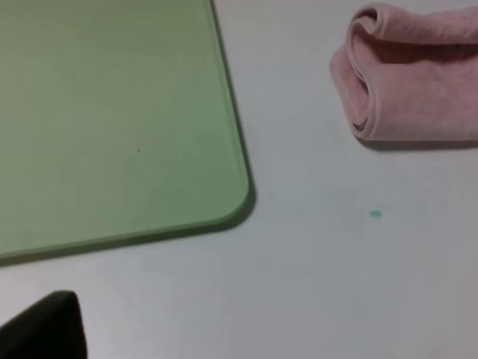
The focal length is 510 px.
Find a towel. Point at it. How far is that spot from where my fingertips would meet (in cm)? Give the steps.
Where the fingertips would meet: pixel (289, 321), depth ≈ 12.4 cm
Towel: pixel (451, 75), depth ≈ 39.3 cm
Forward = object depth − fingertip depth = 39.3 − 12.4 = 26.9 cm
Right of the fingertips ≈ 13.0 cm
Down from the fingertips ≈ -12.2 cm
Distance = √(forward² + right² + down²) = √(26.9² + 13.0² + (-12.2)²) = 32.3 cm
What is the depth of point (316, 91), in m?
0.412
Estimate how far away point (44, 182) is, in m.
0.358
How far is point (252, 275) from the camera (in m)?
0.336
